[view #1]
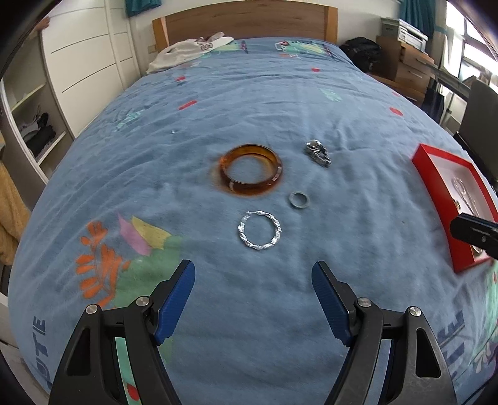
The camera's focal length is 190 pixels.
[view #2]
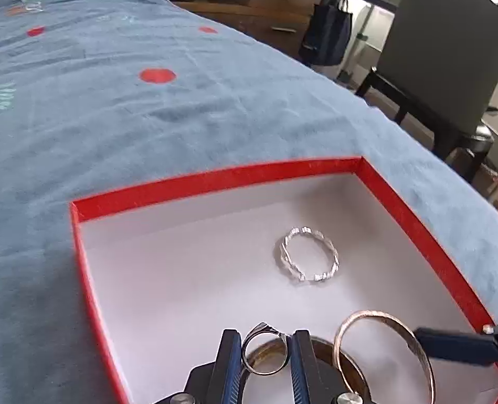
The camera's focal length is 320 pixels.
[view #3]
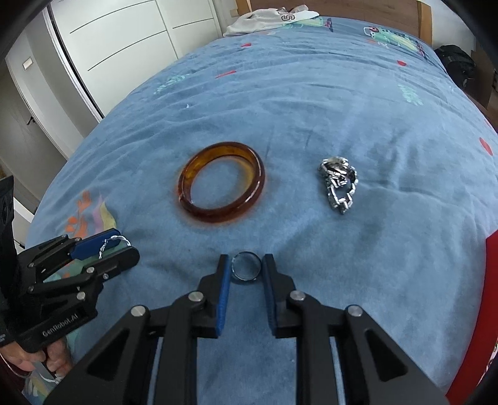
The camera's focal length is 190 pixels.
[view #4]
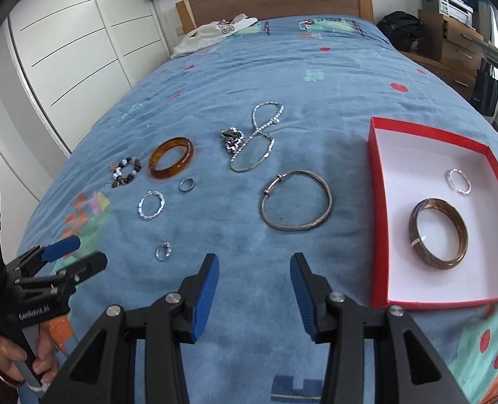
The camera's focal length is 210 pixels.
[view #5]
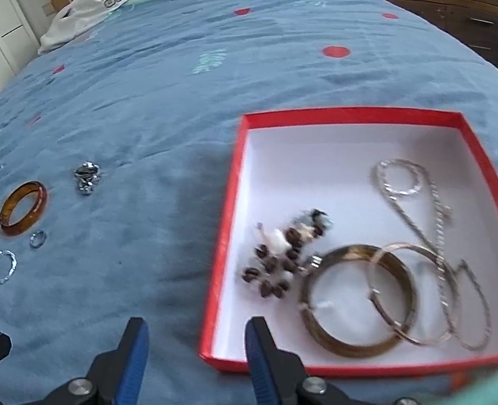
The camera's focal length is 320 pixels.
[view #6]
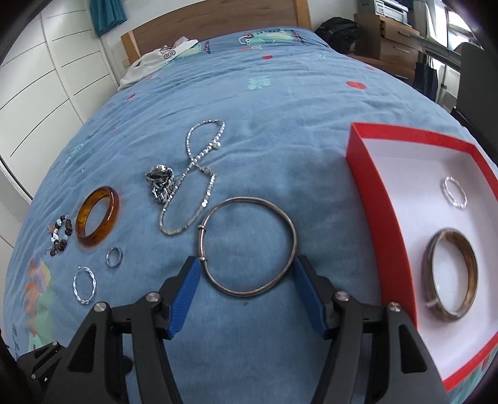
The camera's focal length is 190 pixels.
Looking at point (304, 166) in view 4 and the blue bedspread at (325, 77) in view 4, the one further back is the blue bedspread at (325, 77) in view 4.
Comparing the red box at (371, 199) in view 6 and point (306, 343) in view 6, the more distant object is the red box at (371, 199) in view 6.
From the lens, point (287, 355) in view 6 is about 8 centimetres away.
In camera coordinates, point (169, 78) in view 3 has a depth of 42 centimetres.
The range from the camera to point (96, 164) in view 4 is 36 centimetres.
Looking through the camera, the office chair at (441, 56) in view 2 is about 78 centimetres away.
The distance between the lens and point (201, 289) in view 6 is 11 centimetres.
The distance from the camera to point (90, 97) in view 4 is 87 centimetres.
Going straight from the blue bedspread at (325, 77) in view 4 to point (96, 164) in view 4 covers 54 centimetres.
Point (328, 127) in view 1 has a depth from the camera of 28 centimetres.
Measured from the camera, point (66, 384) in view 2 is 11 centimetres away.
